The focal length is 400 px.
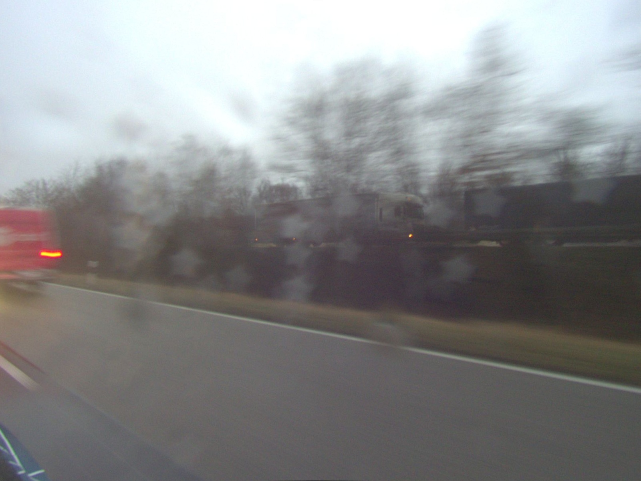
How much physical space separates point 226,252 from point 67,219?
5884mm

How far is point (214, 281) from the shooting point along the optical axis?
690 inches

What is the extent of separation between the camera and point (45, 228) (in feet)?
35.9

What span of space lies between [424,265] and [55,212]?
10.4 metres

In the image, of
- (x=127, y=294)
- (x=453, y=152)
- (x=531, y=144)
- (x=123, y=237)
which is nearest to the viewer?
(x=531, y=144)

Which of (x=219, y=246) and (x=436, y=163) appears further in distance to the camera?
(x=219, y=246)

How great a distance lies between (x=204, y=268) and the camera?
1743cm

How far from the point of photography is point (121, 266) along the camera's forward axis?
2194 centimetres

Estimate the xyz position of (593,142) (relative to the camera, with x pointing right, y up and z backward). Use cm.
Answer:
(796, 278, -1163)

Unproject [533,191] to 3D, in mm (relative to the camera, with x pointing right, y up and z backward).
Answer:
(5475, 1216, -10270)

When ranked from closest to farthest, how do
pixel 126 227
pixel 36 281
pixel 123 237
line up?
pixel 36 281 < pixel 126 227 < pixel 123 237

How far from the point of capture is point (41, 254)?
10.8 metres

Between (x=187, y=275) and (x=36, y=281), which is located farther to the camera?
(x=187, y=275)

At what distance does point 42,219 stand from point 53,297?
2.60 metres

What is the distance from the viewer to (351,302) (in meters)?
13.7

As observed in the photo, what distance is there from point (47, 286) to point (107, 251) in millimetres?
13676

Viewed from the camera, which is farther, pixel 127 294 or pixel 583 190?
pixel 127 294

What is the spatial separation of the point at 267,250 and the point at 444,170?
705cm

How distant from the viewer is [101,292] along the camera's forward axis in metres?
13.8

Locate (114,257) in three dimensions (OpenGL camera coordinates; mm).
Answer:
(-11907, -988, -23149)

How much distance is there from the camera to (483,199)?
461 inches

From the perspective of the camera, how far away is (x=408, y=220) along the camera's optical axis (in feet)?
45.5

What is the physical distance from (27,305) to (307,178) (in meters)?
12.0
